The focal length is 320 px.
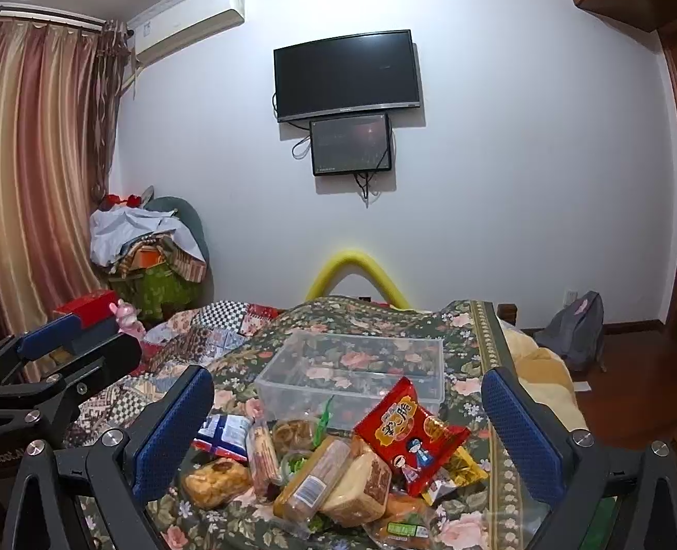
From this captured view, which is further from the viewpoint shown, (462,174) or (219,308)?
(462,174)

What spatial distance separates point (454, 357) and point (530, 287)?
4.146 ft

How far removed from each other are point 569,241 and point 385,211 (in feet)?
3.412

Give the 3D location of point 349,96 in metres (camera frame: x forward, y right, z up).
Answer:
(1.391, 0.051, 0.870)

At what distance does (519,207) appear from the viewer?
56.33 inches

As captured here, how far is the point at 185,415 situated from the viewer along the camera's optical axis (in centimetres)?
8.8

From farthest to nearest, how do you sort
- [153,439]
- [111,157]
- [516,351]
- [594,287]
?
1. [111,157]
2. [594,287]
3. [516,351]
4. [153,439]

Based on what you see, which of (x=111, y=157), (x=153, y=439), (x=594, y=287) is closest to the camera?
(x=153, y=439)

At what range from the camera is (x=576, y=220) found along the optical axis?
1.365 m

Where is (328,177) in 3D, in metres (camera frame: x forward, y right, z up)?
(1.614, -0.055, 0.504)

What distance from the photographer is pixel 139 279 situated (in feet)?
4.891

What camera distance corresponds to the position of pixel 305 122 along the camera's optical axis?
153.6 cm

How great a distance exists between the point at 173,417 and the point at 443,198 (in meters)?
1.600

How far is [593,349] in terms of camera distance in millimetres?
1166

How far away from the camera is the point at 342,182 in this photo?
1.605 m

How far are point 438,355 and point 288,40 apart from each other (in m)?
1.774

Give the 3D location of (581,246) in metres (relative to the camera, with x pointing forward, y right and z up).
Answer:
(1.393, 1.342, 0.165)

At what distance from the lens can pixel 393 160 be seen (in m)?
1.513

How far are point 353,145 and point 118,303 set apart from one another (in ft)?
4.134

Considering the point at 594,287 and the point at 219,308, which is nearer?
the point at 219,308

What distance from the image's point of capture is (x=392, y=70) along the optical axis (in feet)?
4.295

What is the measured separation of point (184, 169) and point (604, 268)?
261.7 centimetres

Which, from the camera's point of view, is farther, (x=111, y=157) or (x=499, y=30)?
(x=111, y=157)
